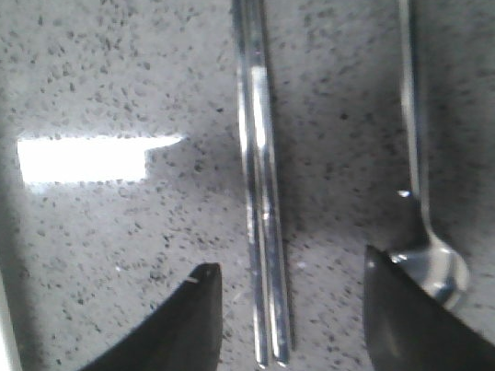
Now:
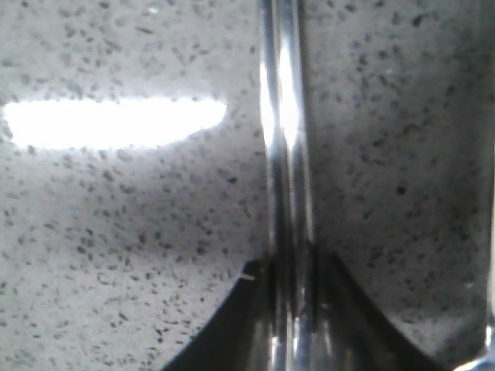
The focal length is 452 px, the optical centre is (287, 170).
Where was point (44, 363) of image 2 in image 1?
[73, 268]
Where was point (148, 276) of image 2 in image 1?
[158, 190]
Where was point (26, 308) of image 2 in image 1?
[61, 219]
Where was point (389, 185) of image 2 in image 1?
[335, 112]
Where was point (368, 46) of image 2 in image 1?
[310, 8]
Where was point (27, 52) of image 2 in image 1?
[75, 18]
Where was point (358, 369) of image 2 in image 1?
on the gripper
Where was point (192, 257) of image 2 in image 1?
[191, 173]
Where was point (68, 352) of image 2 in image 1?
[93, 258]
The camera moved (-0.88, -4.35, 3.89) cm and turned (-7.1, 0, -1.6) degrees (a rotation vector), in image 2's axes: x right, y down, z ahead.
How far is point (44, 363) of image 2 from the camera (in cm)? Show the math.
In image 1: (73, 268)
Lens distortion: small
With the camera's turn undone = (73, 268) rotated by (7.1, 0, 1.6) degrees = (75, 205)
Disparity in y = 205 - 363 = -158 px
Pixels from centre = 205 - 170 = 35 px
Depth = (focal length * move down - pixels from centre * move ahead) / disparity = (452 * (-4.35) - 35 * 3.89) / (-158) = (-1966.2 - 136.15) / (-158) = -2102.35 / (-158) = 13.3 cm
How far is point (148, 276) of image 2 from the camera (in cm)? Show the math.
In image 1: (158, 190)
Lens distortion: small
With the camera's turn undone = (158, 190) rotated by (7.1, 0, 1.6) degrees = (158, 130)
Disparity in y = 130 - 276 = -146 px
Pixels from centre = 130 - 170 = -40 px
Depth = (focal length * move down - pixels from centre * move ahead) / disparity = (452 * (-4.35) - (-40) * 3.89) / (-146) = (-1966.2 - (-155.6)) / (-146) = -1810.6 / (-146) = 12.4 cm
